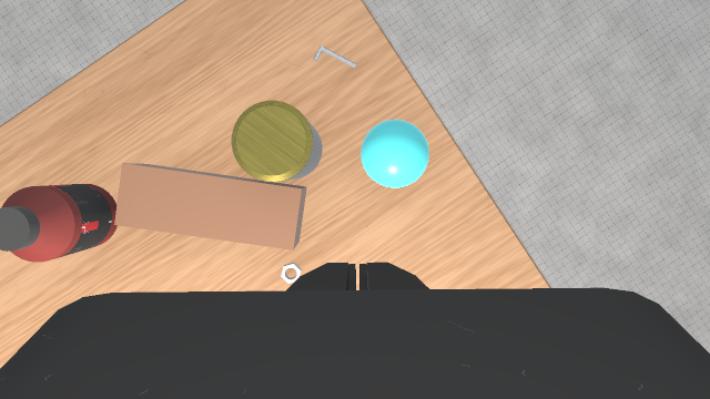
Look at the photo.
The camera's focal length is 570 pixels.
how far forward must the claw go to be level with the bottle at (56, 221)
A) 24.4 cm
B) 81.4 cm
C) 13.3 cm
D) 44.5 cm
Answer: A)
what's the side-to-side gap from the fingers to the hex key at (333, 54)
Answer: left: 1.9 cm
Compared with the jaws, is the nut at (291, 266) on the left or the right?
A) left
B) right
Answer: A)
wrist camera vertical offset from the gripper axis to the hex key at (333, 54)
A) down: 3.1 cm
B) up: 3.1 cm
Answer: B)
